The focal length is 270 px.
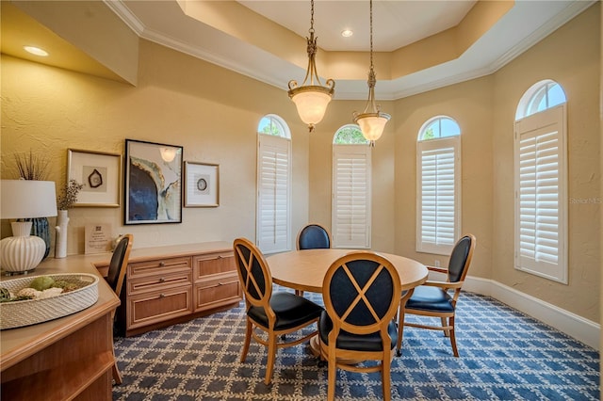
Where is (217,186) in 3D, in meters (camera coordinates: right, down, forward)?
(-1.15, -0.19, 3.75)

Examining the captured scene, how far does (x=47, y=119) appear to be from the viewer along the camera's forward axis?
2621mm

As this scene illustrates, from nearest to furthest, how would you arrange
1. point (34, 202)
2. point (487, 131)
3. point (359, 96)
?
1. point (34, 202)
2. point (487, 131)
3. point (359, 96)

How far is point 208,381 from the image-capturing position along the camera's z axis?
2045 millimetres

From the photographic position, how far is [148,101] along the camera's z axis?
10.4ft

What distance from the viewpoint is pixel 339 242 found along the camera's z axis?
486cm

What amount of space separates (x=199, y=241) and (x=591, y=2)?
4.81m

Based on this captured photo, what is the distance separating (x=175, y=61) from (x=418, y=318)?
13.9 feet

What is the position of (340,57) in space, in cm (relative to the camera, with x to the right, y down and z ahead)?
(62, -225, 433)

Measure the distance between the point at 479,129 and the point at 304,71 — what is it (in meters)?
2.71

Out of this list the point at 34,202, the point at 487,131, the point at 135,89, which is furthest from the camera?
the point at 487,131

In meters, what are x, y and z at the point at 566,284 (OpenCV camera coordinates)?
(2.73, 0.87, 2.82)

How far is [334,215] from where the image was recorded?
15.9 feet

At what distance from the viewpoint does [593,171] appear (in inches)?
102

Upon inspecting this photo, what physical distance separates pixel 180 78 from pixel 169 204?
1.57 meters

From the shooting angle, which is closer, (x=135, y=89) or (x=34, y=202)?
(x=34, y=202)

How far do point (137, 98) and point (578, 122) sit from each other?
4624mm

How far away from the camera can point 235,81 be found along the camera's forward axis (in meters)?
3.90

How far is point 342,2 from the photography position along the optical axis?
3.30 metres

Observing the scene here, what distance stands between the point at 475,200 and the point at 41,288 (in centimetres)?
474

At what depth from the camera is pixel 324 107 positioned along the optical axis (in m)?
2.45

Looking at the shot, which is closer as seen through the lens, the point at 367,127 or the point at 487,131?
the point at 367,127

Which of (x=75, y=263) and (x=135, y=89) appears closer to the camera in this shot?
(x=75, y=263)
